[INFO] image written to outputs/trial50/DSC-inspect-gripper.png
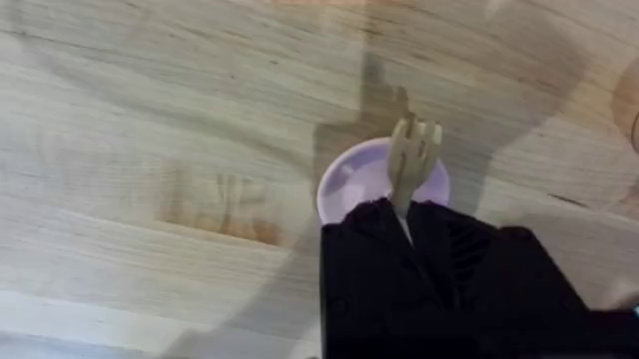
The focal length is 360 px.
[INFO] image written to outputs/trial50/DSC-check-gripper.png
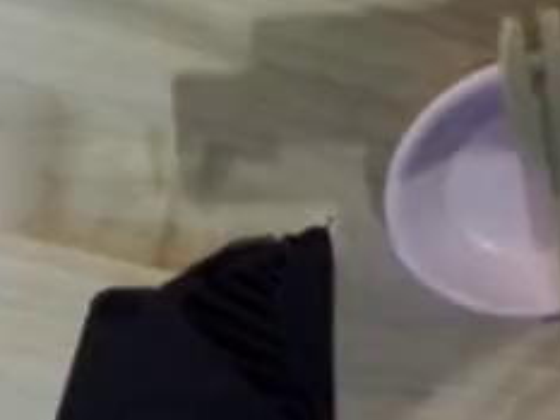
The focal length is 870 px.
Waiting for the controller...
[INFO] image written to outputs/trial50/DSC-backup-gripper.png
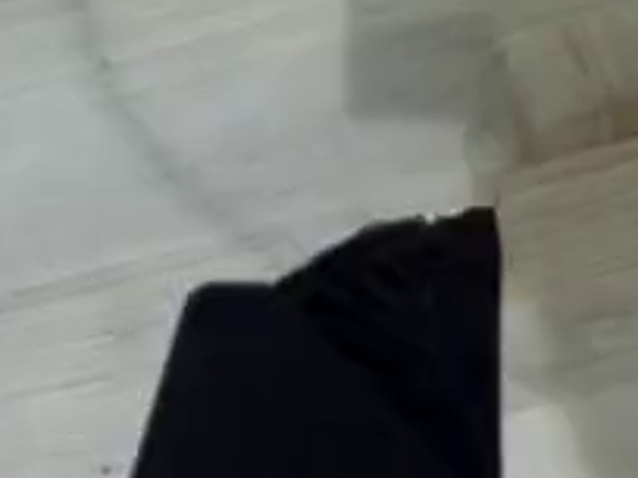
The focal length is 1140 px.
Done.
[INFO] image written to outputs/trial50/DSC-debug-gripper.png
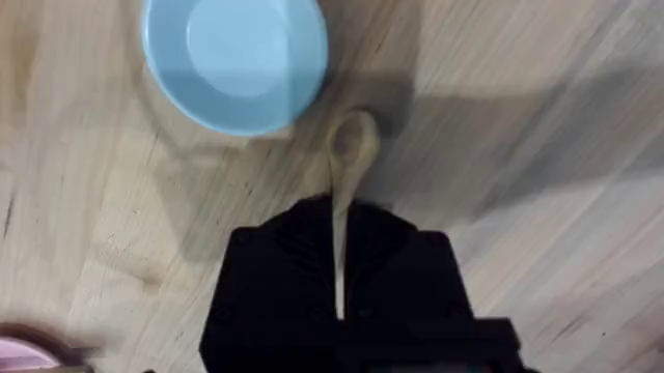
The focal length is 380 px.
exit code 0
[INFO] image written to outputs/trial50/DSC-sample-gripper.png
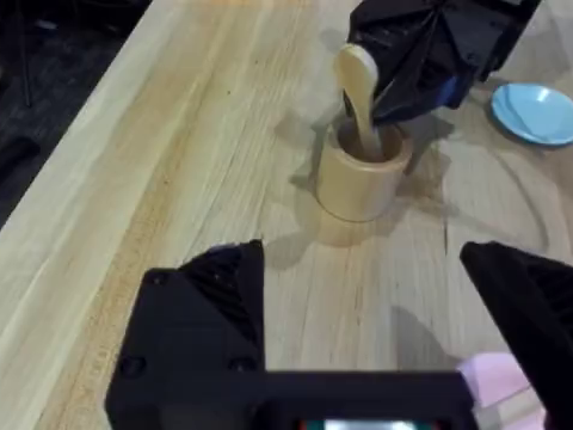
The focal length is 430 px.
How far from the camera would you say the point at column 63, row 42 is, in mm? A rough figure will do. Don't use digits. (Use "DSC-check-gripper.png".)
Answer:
Two hundred eleven millimetres
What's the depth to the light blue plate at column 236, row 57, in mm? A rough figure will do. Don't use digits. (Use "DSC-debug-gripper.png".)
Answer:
One hundred seventy-two millimetres
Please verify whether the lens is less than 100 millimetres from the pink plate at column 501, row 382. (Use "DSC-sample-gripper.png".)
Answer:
No
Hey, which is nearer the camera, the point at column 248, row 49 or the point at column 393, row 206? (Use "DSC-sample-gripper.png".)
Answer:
The point at column 393, row 206
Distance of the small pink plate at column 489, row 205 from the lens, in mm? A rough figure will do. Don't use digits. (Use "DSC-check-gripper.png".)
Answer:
Two hundred twenty-nine millimetres
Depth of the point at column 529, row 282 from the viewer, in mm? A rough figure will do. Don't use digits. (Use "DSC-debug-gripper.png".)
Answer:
Two hundred thirty millimetres
